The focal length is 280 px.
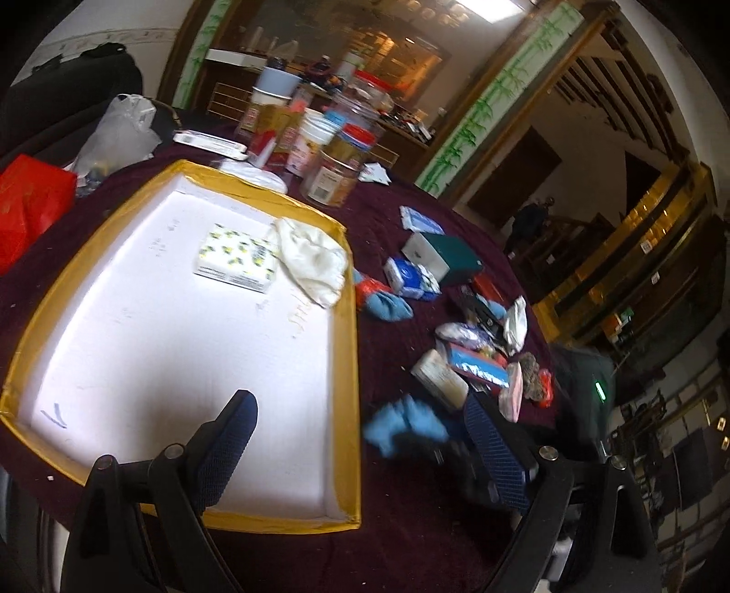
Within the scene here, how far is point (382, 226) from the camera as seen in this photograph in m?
0.480

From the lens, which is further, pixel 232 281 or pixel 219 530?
pixel 232 281

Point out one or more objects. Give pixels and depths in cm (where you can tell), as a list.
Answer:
- yellow-rimmed white tray [346,346]: 22.7 cm
- red bag [28,210]
- lemon-print tissue pack [234,257]: 22.5 cm
- cream cloth [310,260]: 27.7 cm
- plastic bag [119,132]

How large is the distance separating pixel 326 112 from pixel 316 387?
0.508 metres

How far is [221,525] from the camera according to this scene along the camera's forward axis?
10.3 cm

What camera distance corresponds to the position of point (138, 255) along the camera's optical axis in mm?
191

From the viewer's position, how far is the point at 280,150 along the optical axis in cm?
39.3

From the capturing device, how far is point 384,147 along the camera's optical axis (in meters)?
1.137

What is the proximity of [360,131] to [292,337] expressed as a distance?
317 millimetres

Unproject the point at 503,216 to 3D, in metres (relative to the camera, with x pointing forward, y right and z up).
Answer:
(4.402, 2.584, 1.771)

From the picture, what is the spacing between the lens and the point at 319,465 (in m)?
0.182

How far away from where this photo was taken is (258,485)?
15.1cm

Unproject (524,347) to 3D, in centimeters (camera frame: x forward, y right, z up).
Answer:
(49.6, 33.0, -6.8)

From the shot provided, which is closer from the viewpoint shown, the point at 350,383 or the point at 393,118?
the point at 350,383

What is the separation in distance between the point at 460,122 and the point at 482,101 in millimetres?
185

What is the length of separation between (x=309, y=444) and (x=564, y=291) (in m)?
2.581

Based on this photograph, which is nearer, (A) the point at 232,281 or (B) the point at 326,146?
(A) the point at 232,281

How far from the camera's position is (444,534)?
0.186m
